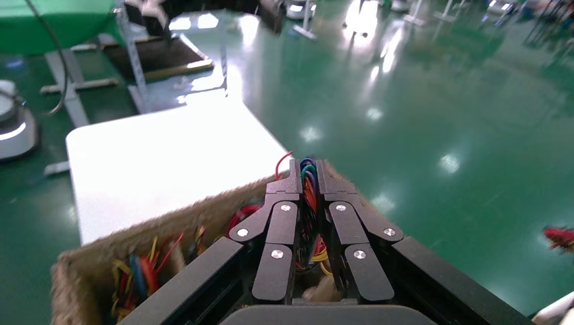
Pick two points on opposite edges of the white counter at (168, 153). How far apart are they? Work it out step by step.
Real span: about 57.3 cm
Edges: (73, 189), (258, 120)
Span in the image = sqrt((258 - 73)^2 + (189 - 120)^2) = 197 px
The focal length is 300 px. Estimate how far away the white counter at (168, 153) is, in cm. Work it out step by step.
Depth = focal length * real span / span in the image = 300 * 57.3 / 197 = 87.3 cm
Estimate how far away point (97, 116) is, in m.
2.03
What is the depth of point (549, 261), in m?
1.48
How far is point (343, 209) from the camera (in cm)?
11.3
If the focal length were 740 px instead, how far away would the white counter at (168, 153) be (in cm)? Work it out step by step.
Depth = focal length * real span / span in the image = 740 * 57.3 / 197 = 215.2 cm
